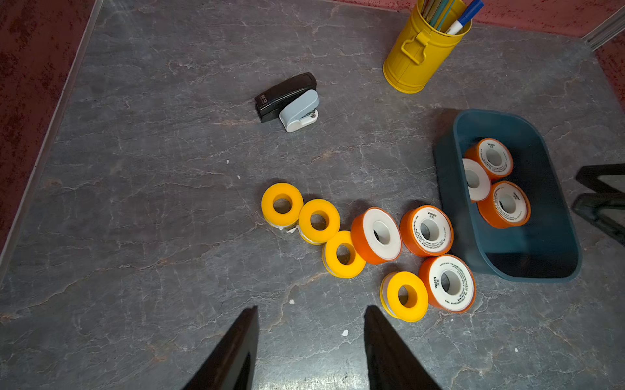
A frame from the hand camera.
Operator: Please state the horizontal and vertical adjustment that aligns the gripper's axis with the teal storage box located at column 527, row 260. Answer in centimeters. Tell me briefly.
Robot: Shift 35.0 cm right and 16.1 cm down.
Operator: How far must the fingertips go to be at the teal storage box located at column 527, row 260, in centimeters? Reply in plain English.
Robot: Straight-line range from the fingertips to the teal storage box located at column 527, row 260: 43.6 cm.
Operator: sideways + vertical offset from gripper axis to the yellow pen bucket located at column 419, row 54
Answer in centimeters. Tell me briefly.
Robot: The gripper should go 17.8 cm right and 11.6 cm up.
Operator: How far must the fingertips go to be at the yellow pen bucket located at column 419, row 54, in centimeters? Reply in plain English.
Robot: Straight-line range from the fingertips to the yellow pen bucket located at column 419, row 54: 40.8 cm.
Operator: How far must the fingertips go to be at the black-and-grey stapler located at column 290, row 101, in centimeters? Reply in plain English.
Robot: Straight-line range from the fingertips to the black-and-grey stapler located at column 290, row 101: 31.4 cm.
